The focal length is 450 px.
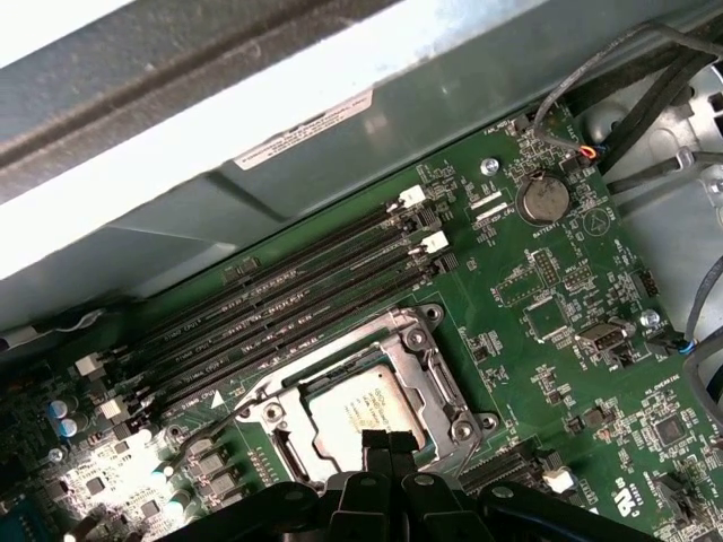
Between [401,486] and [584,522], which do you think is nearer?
[584,522]

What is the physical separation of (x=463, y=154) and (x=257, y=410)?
0.144 m

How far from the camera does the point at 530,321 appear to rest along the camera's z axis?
0.200 metres

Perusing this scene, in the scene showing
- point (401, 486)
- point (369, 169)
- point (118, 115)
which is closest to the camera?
point (118, 115)

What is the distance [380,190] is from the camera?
19.4 centimetres

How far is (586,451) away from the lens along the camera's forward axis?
204 mm

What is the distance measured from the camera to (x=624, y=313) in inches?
7.95

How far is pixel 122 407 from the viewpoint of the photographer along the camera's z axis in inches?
7.05

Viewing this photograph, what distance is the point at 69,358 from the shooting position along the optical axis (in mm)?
195

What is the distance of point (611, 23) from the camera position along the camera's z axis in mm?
137

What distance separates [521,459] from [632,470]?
0.056 meters

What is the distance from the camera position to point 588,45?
15.0cm

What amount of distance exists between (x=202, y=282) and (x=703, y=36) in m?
0.245

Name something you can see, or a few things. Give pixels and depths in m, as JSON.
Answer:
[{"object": "cpu cover", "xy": [436, 378], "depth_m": 0.193}]

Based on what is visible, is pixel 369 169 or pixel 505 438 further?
pixel 505 438

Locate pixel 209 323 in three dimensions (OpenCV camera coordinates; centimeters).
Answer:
(-6.6, 2.0, 19.4)

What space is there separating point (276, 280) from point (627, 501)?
0.628 ft

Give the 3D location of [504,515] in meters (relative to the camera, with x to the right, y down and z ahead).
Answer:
(0.032, 0.053, 0.099)
